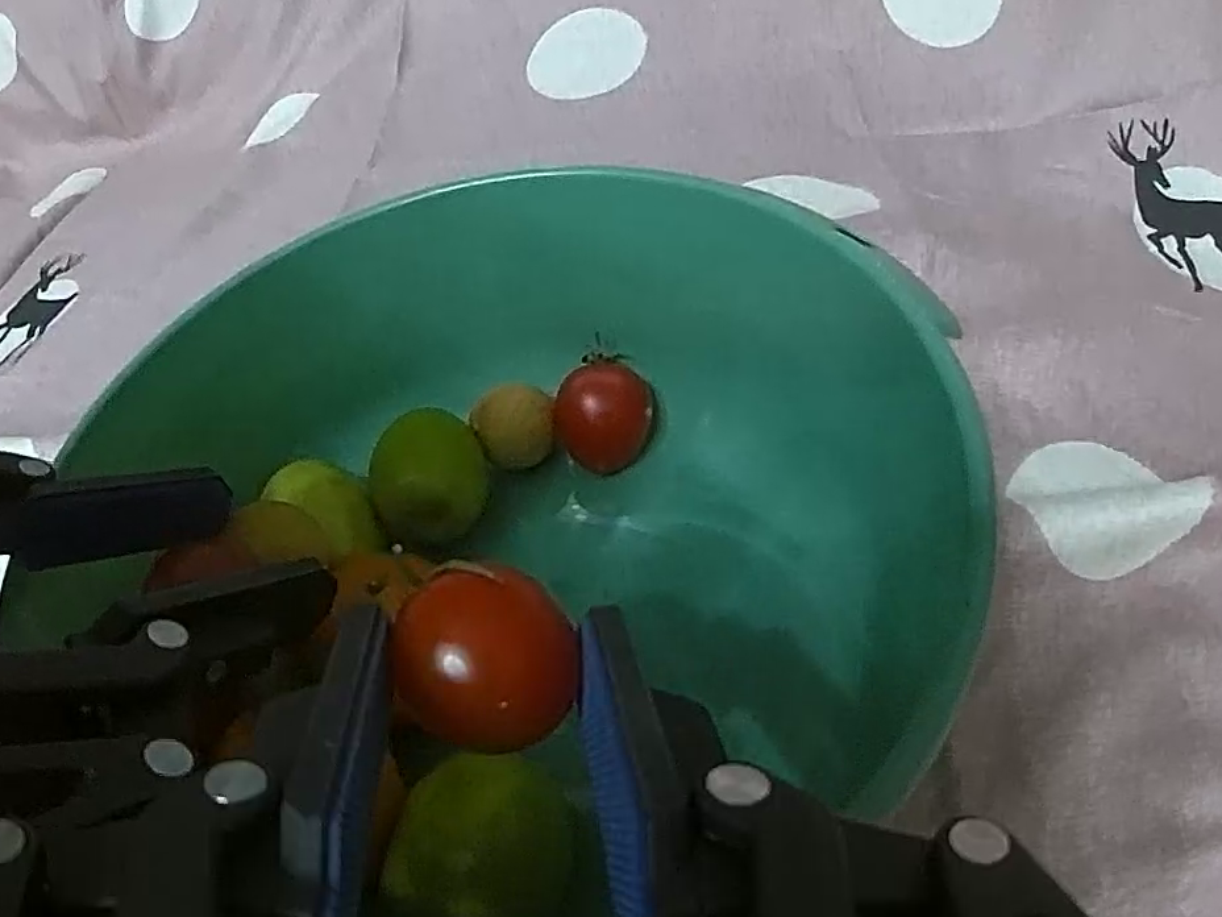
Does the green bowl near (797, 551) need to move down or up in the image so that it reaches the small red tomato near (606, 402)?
Up
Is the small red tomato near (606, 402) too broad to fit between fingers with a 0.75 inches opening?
Yes
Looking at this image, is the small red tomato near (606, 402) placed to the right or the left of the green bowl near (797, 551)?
Left
